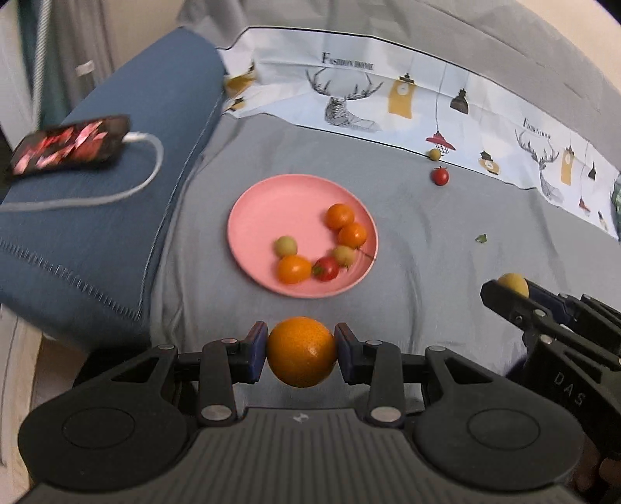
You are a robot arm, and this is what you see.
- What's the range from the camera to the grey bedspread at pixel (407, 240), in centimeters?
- 42.2 cm
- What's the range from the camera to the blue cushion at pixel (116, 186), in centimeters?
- 23.5 cm
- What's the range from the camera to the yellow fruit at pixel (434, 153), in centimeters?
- 53.2 cm
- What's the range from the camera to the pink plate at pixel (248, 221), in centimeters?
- 38.7 cm
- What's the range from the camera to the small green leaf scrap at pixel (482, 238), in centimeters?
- 45.2 cm
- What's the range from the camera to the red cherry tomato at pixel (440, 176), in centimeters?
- 49.8 cm
